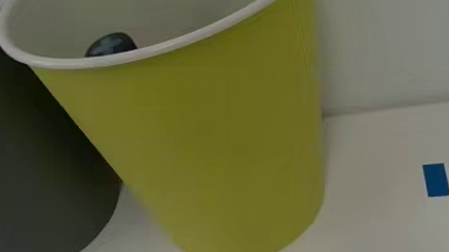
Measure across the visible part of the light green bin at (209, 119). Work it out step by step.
True span ≈ 17.7 cm
Edge pixels: (47, 88), (319, 80)
Apparent span = √((319 - 47)² + (88 - 80)²) = 272 px
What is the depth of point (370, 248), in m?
0.396
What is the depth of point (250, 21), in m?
0.246
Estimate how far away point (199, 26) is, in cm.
42.6
